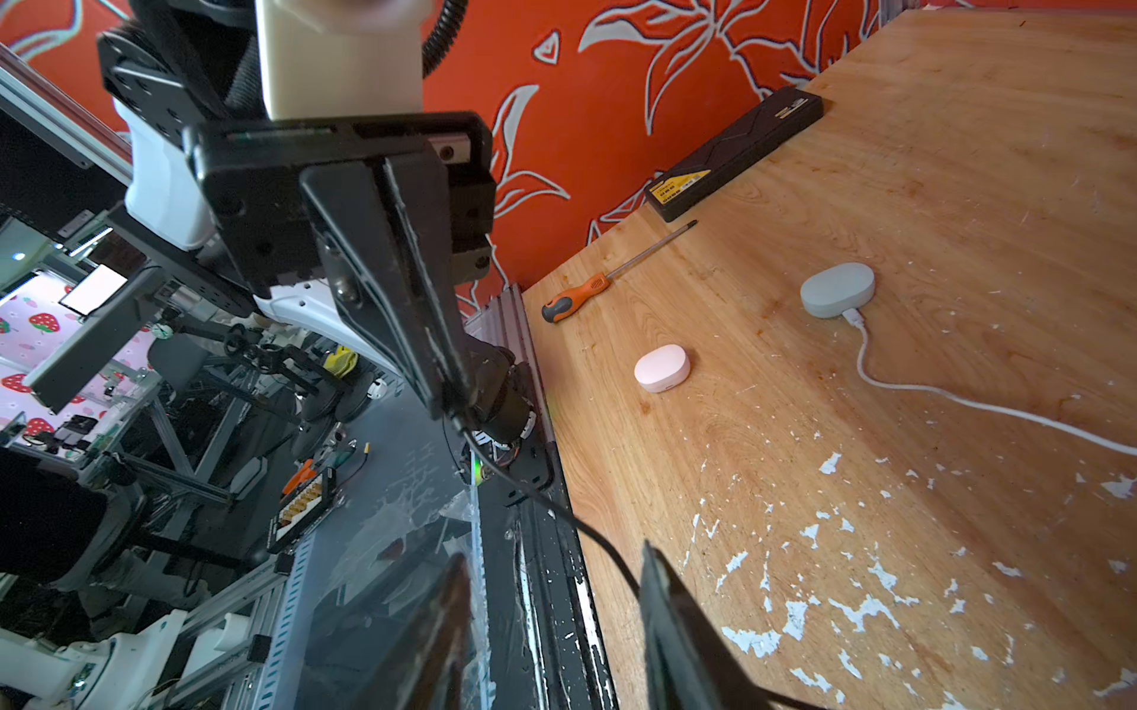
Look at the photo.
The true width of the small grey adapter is 4.3 centimeters.
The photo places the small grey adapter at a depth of 37.7 centimeters.
